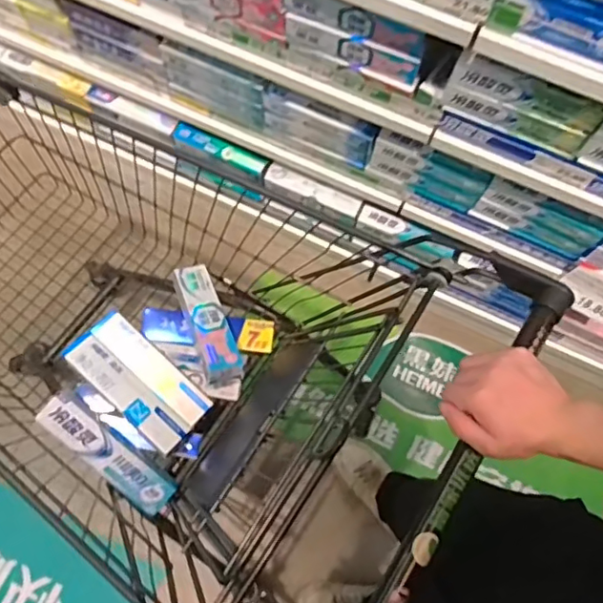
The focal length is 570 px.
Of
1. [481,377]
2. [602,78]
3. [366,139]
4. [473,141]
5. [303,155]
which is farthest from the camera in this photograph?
[303,155]

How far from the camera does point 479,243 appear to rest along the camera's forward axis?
3.998ft

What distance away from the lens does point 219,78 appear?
3.721ft

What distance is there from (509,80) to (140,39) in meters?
0.728

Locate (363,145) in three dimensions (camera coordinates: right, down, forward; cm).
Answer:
(12.3, -30.8, 112.0)

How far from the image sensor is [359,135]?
1101 millimetres

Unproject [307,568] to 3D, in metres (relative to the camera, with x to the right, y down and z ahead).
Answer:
(0.014, 0.623, 1.324)

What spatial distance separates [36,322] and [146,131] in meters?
0.573

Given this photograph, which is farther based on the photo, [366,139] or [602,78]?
[366,139]

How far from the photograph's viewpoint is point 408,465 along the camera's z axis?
1.413 m

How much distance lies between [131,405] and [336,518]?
0.684m

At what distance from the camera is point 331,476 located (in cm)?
137.4

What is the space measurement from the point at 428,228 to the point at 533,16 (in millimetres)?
556

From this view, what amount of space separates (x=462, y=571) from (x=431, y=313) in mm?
1021

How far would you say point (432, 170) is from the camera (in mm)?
1110

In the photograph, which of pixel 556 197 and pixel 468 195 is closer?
pixel 556 197

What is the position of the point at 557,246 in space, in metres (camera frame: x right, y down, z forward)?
(0.512, -0.110, 1.134)

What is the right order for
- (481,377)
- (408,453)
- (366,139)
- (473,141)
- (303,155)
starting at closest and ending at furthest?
(481,377)
(473,141)
(366,139)
(303,155)
(408,453)

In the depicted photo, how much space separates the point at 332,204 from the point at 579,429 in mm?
925

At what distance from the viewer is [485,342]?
142.9cm

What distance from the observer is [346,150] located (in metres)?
1.149

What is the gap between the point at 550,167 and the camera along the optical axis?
951 mm

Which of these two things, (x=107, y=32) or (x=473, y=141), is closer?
(x=473, y=141)
